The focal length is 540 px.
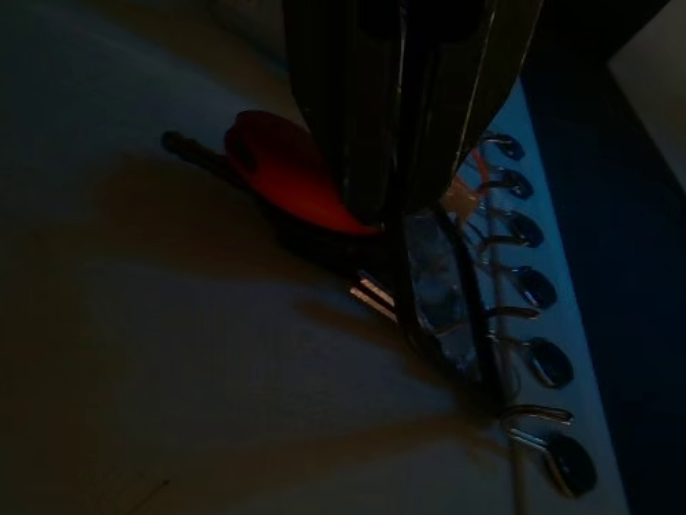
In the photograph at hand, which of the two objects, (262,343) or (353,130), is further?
(262,343)

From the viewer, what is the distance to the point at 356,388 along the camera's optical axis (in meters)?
0.12

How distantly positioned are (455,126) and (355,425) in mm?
65

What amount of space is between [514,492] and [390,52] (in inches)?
3.96

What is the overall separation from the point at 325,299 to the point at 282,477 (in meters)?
0.05

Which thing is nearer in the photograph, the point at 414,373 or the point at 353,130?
the point at 353,130

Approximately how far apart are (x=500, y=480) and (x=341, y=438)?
0.136ft

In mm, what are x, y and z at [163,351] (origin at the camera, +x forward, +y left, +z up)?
(102, 34, -18)

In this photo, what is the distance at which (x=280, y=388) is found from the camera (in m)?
0.11

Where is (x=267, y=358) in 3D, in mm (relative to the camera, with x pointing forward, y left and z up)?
(112, 16, -21)

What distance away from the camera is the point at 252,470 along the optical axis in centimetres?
9.5

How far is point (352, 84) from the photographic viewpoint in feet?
0.23

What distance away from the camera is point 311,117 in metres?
0.08

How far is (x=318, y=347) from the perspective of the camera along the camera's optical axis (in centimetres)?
12.1

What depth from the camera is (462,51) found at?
0.07 meters

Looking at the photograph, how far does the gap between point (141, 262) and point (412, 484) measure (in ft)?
0.24

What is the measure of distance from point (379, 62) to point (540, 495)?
4.14 inches

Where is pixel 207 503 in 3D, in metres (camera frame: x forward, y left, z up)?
(0.088, 0.023, -0.041)

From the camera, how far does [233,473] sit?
0.09 metres

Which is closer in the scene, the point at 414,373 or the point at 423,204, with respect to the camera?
the point at 423,204

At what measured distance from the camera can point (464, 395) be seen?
13.4cm
